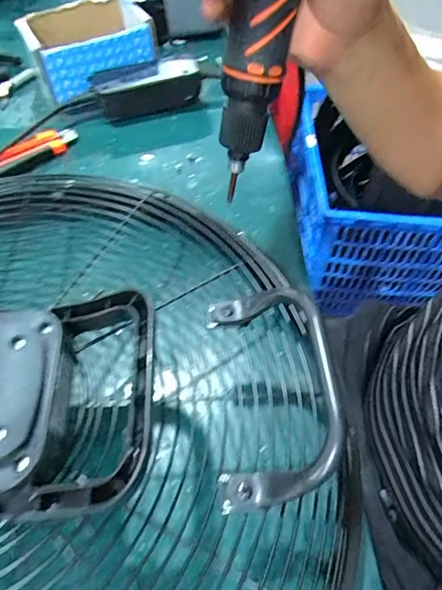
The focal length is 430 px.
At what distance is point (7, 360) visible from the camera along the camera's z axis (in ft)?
0.72

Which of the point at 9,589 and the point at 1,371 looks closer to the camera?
the point at 1,371

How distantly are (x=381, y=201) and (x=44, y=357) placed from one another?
75.9cm

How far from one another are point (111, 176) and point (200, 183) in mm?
96

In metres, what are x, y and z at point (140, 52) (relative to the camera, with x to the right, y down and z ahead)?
(-0.092, -0.280, 0.485)

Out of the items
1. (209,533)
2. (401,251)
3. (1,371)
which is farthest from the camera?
(401,251)

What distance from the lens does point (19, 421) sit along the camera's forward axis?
206mm

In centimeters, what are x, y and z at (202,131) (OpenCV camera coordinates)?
(-2.1, -18.4, 47.7)

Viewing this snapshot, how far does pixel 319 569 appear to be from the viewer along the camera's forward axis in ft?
0.86

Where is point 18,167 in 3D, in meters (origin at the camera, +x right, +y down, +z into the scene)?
(-0.211, -0.133, 0.442)

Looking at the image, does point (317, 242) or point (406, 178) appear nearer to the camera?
point (406, 178)

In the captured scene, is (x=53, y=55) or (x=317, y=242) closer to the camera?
(x=53, y=55)

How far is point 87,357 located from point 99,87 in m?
0.33

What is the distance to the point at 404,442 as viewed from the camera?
361 millimetres

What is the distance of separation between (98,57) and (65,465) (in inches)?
16.85

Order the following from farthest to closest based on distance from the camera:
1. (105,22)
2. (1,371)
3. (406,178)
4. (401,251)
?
1. (401,251)
2. (105,22)
3. (406,178)
4. (1,371)

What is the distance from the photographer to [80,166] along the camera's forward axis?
452mm

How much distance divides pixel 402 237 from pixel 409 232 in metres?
0.02

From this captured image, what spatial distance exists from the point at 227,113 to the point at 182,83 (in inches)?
8.78

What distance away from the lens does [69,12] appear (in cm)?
51.8

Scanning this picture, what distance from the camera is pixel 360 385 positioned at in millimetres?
437

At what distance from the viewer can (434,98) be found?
13.04 inches

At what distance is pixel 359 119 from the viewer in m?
0.33
